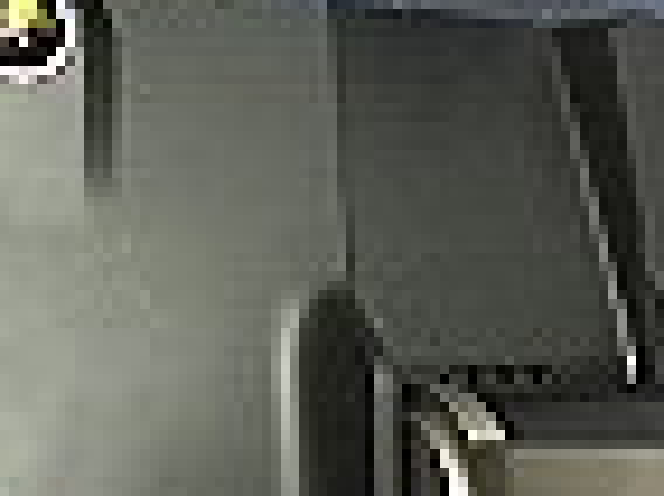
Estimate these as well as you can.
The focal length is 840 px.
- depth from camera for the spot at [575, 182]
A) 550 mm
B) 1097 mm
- A
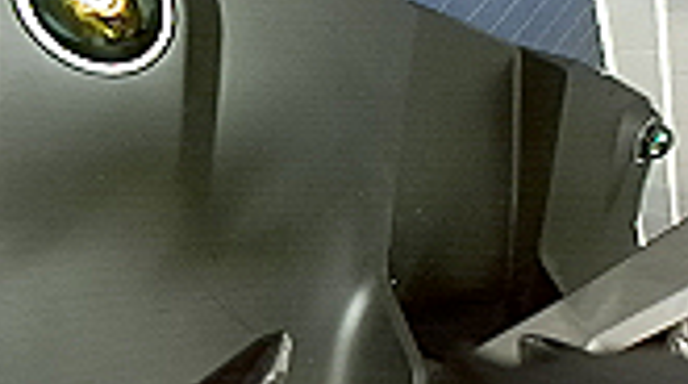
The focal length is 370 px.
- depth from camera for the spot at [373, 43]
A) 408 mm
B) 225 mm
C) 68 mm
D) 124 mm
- B
